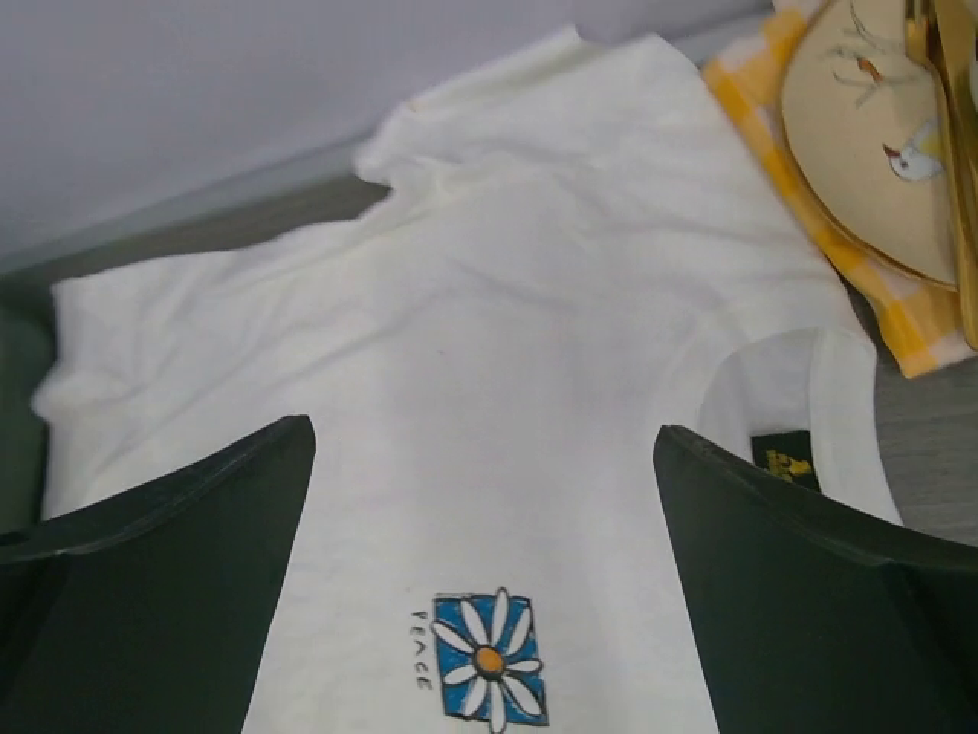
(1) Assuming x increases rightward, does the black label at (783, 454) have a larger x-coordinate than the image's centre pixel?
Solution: yes
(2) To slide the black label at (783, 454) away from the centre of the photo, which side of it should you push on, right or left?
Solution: left
